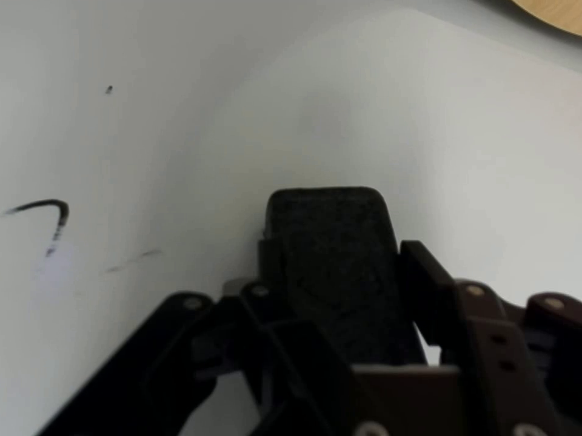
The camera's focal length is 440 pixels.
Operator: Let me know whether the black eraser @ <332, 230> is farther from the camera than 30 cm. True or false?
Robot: False
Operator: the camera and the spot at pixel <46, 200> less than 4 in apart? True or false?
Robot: False
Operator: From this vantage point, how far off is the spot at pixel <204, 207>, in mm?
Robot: 190 mm
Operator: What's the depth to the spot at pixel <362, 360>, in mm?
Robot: 146 mm
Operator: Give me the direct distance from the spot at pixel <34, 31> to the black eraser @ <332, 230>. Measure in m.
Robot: 0.165 m
